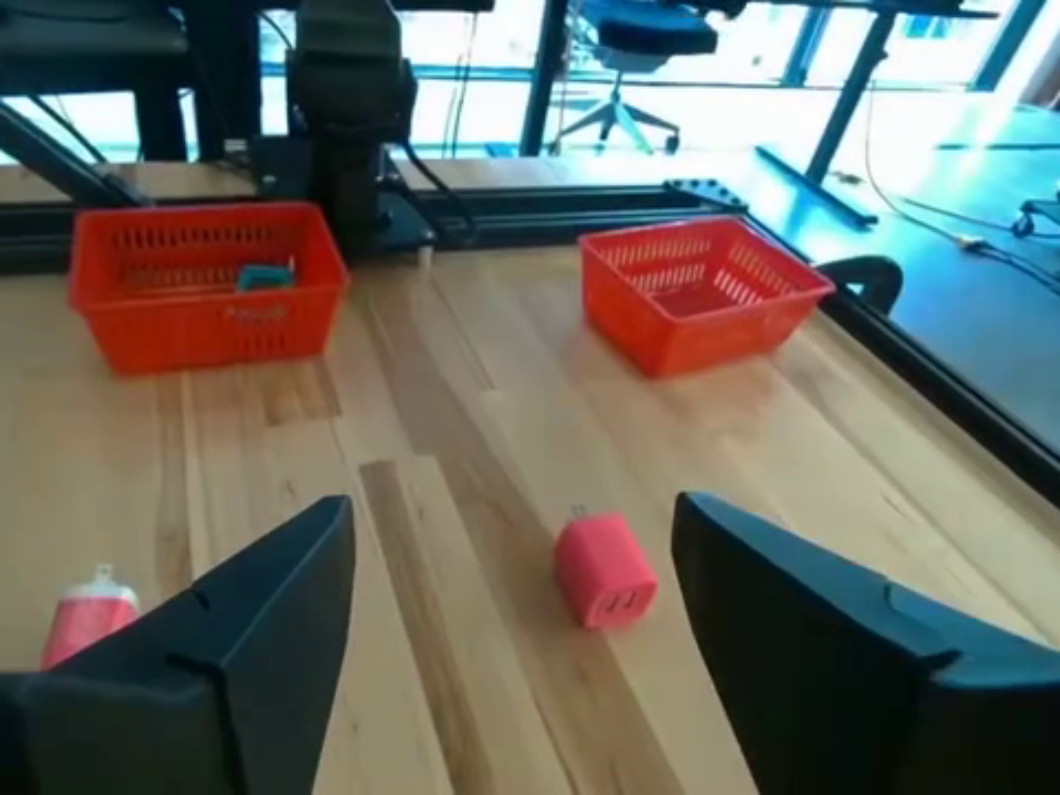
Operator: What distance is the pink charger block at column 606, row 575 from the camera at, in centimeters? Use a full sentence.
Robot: From the lens, the pink charger block at column 606, row 575 is about 31.7 centimeters away.
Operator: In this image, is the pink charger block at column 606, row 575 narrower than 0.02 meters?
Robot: no
